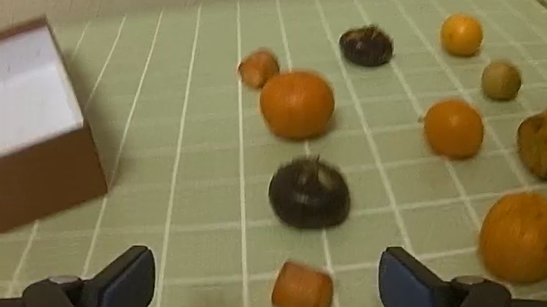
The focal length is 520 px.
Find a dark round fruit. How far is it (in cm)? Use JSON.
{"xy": [365, 46], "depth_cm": 36.9}
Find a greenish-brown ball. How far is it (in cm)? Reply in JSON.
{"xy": [499, 79], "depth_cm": 31.6}
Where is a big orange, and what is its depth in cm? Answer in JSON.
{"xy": [297, 104], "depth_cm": 29.0}
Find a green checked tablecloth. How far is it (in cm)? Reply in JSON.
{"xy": [177, 163], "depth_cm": 29.9}
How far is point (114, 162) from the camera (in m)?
0.304
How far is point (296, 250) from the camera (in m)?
0.236
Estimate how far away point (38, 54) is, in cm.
41.4
